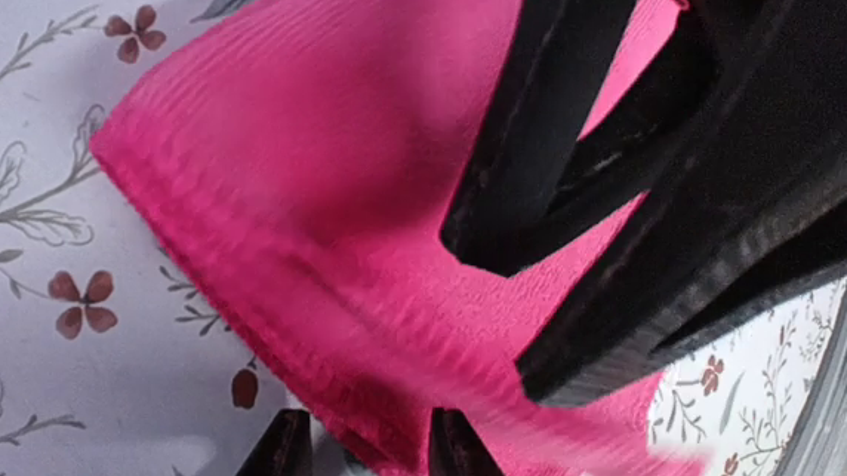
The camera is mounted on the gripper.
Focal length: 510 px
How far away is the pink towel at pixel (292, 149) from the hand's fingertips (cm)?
~6 cm
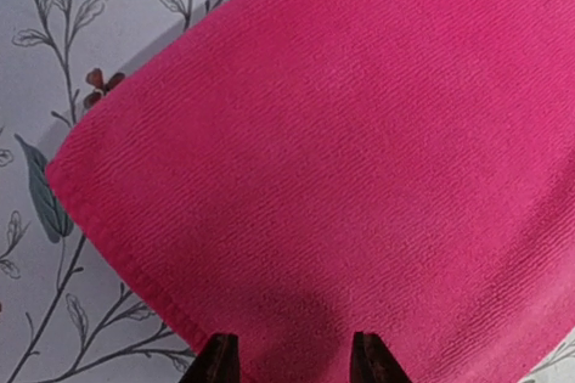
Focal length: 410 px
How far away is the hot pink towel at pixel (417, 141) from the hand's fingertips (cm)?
~6 cm
